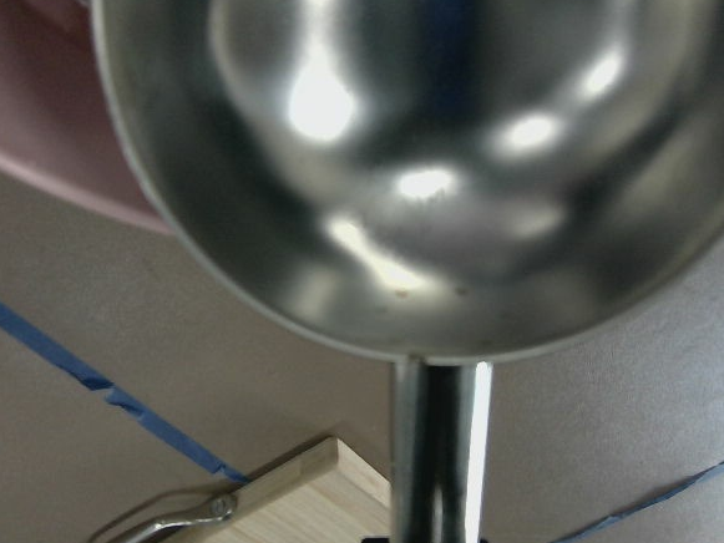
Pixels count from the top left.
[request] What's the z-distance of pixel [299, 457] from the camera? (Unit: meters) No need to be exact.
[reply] 0.28 meters.
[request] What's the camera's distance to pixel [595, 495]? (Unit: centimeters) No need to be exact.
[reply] 34 centimeters.
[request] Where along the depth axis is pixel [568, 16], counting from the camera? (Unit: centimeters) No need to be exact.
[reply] 10 centimeters.
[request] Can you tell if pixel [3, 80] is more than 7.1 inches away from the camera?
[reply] No.
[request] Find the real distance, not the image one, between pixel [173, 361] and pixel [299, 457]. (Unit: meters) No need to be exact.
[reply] 0.08 meters.
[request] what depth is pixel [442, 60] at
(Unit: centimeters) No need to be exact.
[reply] 10 centimeters.
